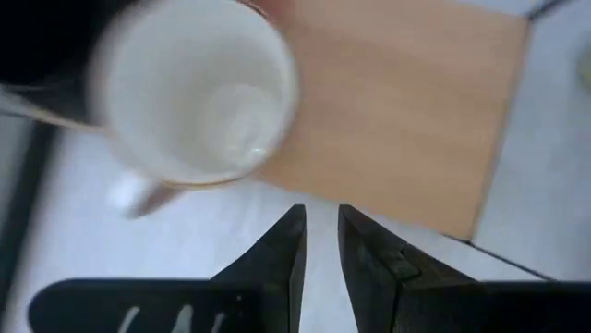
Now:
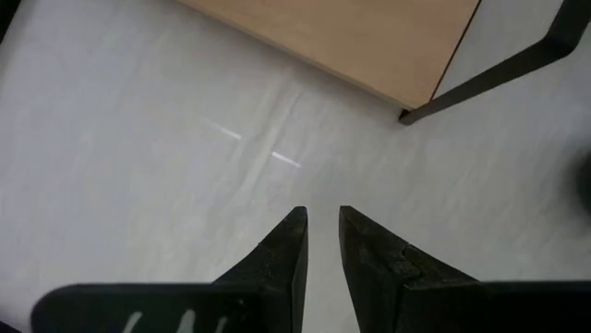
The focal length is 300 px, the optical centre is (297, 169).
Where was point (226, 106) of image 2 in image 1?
hidden
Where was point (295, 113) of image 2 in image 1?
hidden
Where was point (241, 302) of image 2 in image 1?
on the gripper
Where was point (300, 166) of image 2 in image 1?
hidden
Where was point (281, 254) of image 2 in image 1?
on the gripper
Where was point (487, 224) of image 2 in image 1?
hidden
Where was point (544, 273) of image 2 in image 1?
out of view
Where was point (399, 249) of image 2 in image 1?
on the gripper
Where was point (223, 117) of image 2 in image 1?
hidden
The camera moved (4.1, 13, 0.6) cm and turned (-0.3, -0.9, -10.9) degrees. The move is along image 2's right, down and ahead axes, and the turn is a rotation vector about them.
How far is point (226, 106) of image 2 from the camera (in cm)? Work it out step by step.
Same point in image 1: hidden, so can't triangulate
Depth by eye ≈ 30.0 cm
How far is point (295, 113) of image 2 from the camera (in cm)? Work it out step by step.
Same point in image 1: hidden, so can't triangulate
Depth by eye ≈ 29.7 cm
